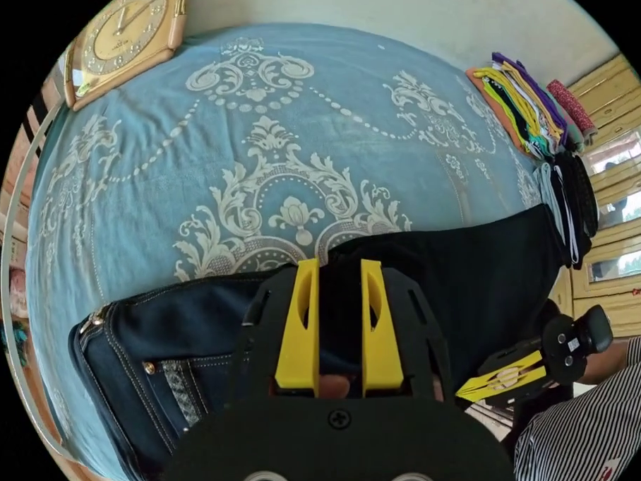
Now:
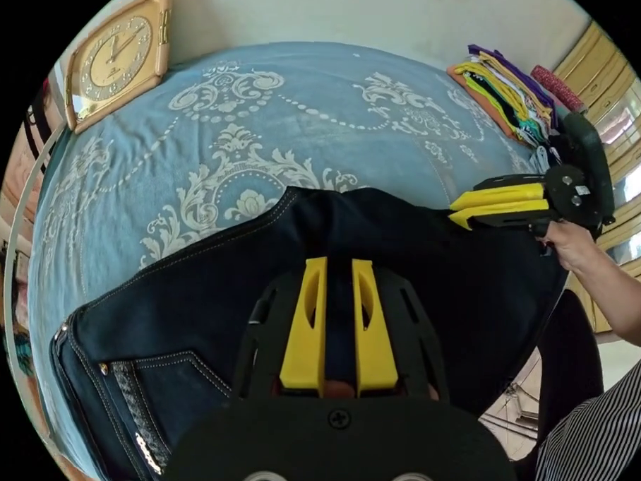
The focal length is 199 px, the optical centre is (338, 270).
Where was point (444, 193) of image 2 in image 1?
[459, 211]
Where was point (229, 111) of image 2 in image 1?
[259, 100]
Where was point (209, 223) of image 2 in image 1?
[253, 230]
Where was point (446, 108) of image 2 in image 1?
[465, 116]
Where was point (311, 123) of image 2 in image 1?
[346, 127]
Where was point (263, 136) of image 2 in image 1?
[300, 136]
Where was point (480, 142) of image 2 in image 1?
[492, 155]
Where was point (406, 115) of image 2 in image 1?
[430, 124]
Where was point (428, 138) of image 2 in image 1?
[449, 150]
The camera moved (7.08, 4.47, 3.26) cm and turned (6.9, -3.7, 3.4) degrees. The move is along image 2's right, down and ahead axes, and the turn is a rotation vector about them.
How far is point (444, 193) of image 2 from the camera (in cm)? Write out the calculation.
Same point in image 1: (459, 211)
Lens distortion: too large to triangulate
Depth by eye ≈ 32.0 cm
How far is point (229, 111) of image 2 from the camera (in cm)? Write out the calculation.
Same point in image 1: (259, 100)
Lens distortion: too large to triangulate
Depth by eye ≈ 28.1 cm
